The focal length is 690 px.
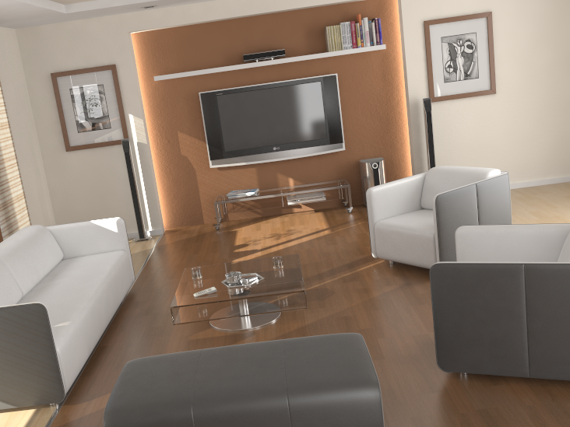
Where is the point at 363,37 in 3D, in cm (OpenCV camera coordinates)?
(87, -195, 777)

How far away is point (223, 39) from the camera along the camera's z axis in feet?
25.9

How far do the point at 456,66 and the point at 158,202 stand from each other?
372 centimetres

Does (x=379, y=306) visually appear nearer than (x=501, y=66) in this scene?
Yes

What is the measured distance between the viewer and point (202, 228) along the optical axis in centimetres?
810

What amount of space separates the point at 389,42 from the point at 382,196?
2826 mm

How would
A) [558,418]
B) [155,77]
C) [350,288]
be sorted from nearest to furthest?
[558,418] < [350,288] < [155,77]

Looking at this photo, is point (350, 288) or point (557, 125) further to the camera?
point (557, 125)

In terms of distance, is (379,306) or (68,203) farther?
(68,203)

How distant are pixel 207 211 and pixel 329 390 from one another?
5.38 meters

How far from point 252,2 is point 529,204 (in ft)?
11.9

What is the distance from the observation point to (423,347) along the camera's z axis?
4158 millimetres

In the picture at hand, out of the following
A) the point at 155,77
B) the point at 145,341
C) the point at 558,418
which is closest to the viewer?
the point at 558,418

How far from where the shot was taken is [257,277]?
4885mm

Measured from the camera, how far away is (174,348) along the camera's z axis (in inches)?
181

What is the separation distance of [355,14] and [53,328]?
5.25m

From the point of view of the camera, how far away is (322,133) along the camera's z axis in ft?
26.4

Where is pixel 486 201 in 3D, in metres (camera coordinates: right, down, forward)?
(1.58, -0.09, 5.50)

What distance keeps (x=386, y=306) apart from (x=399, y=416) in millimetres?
1543

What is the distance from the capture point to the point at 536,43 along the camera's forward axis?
25.5 ft

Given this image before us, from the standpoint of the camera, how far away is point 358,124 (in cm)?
813

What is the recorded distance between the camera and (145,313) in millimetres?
5359

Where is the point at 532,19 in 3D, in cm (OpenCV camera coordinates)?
(269, -211, 771)
